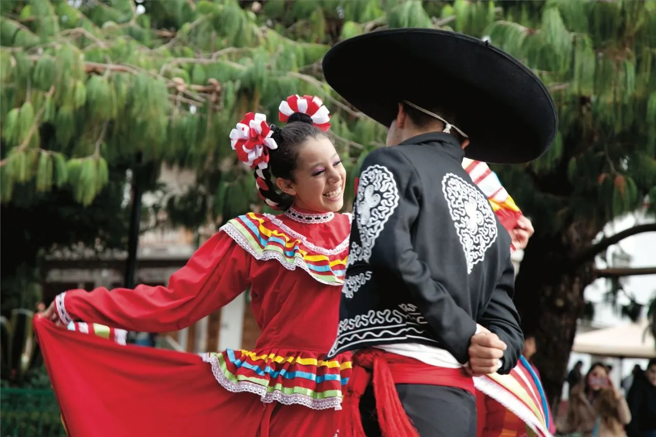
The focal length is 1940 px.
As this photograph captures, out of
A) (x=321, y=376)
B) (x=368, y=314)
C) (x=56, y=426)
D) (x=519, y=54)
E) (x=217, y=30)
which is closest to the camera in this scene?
(x=368, y=314)

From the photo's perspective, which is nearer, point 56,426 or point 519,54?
point 519,54

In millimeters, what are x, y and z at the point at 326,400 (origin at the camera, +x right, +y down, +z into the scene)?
(-5, 713, 7582)

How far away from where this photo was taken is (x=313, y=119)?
28.0 feet

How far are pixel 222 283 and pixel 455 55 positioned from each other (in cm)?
269

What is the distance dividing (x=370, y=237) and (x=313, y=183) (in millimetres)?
2840

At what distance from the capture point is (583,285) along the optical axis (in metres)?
20.1

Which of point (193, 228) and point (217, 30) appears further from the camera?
point (193, 228)

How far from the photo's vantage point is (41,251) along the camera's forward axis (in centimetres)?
2652

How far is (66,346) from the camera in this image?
844 cm

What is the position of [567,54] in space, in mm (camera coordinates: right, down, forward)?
(1438, -984, 11641)

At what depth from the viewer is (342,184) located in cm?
813

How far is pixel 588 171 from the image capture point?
15117 millimetres

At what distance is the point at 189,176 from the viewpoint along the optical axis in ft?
74.8

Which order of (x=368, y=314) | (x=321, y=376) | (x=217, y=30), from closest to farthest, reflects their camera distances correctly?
(x=368, y=314) < (x=321, y=376) < (x=217, y=30)

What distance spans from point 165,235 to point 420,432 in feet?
151

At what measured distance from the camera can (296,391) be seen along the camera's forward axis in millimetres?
7621

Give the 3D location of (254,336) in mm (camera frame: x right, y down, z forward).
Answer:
(-1853, 2970, 48875)

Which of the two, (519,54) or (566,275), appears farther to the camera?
(566,275)

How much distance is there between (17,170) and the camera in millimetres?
12883

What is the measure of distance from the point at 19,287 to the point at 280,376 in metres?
18.2

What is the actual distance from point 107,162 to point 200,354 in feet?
26.6

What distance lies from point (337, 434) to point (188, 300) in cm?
240
